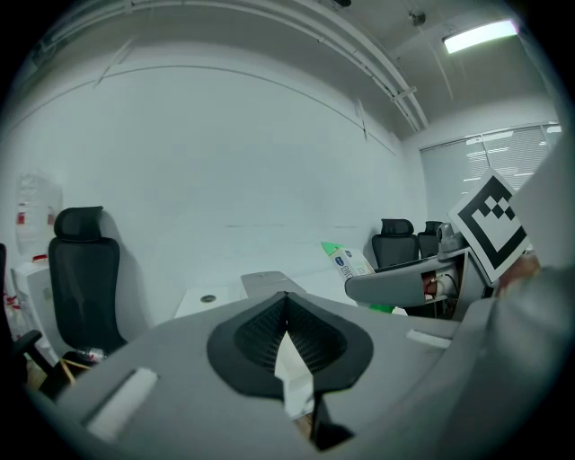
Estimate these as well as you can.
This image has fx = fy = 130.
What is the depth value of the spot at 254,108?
699 mm.
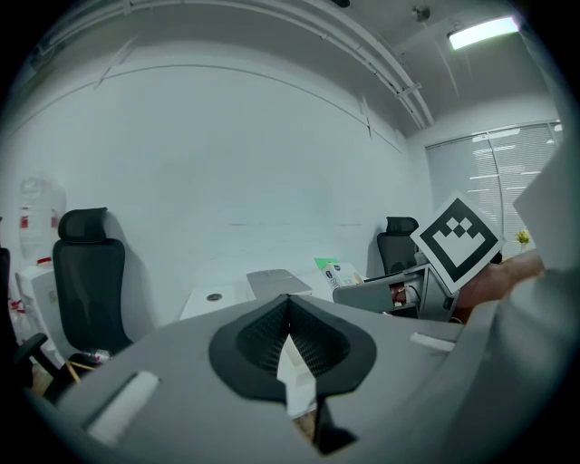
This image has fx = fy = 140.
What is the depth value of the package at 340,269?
192 mm.
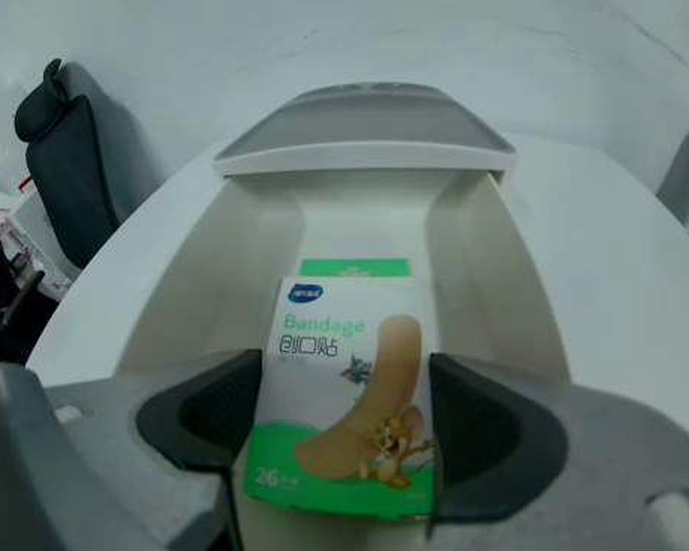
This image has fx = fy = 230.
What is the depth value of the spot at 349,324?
99 mm.
